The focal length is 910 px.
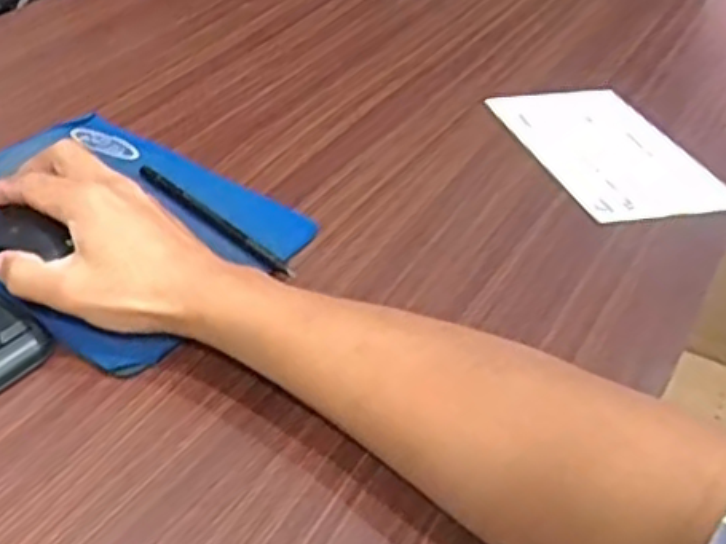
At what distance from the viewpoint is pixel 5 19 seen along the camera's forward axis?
2.594 ft

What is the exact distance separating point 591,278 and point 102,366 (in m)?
0.283

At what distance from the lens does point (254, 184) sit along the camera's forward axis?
1.925 ft

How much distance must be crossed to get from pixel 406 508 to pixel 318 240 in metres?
0.195

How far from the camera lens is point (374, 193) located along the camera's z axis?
0.586 metres

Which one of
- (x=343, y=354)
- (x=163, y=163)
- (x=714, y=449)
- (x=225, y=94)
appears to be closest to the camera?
(x=714, y=449)

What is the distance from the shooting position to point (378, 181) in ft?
1.962

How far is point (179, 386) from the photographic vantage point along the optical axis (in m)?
0.445

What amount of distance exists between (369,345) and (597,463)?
10.4 cm

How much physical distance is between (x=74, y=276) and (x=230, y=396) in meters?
0.097

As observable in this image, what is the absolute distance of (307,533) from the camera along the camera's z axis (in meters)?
0.392

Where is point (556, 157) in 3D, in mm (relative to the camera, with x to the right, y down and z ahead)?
(132, -81, 659)

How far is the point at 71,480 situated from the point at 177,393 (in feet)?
0.231

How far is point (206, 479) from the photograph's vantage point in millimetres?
406

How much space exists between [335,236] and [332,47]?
10.98 inches

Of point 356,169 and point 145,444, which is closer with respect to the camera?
point 145,444

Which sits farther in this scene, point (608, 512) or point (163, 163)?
point (163, 163)

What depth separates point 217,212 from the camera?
0.553 meters

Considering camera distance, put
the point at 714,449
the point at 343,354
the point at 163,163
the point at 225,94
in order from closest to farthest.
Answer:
the point at 714,449 → the point at 343,354 → the point at 163,163 → the point at 225,94

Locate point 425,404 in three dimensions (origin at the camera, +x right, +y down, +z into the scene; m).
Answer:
(0.025, 0.056, 0.398)

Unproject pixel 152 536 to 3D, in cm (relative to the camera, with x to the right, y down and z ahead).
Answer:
(-8.9, 11.2, 38.0)

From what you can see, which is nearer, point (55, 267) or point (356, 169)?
point (55, 267)

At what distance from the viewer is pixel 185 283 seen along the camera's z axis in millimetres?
434
